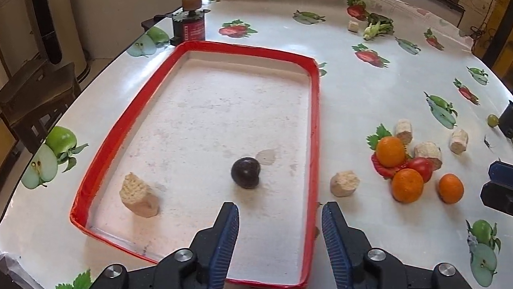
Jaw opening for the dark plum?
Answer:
Looks like 25 millimeters.
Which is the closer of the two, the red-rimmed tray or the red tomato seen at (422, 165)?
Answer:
the red tomato
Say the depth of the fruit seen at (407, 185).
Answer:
Approximately 218 millimeters.
